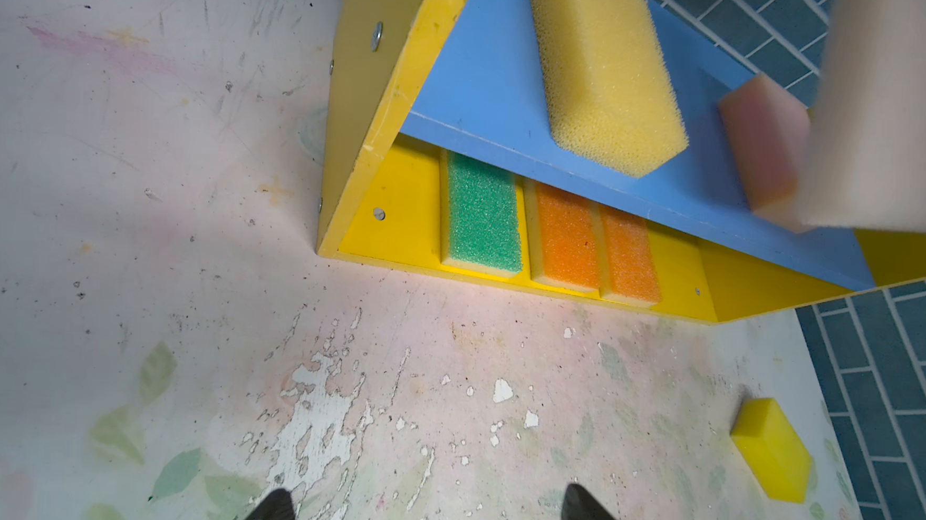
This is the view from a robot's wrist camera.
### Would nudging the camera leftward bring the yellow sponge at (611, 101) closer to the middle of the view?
no

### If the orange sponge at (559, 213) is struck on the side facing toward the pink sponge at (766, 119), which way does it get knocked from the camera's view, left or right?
left

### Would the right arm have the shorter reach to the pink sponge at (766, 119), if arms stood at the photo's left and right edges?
yes

